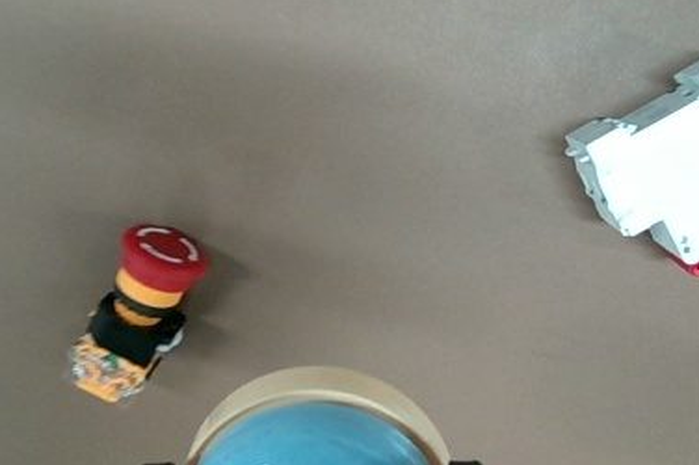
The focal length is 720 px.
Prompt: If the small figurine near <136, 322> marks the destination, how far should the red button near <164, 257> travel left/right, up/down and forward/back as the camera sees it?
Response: 1.5 cm left / 2.9 cm down / 1.2 cm forward.

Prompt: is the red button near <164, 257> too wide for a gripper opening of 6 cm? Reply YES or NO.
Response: NO.

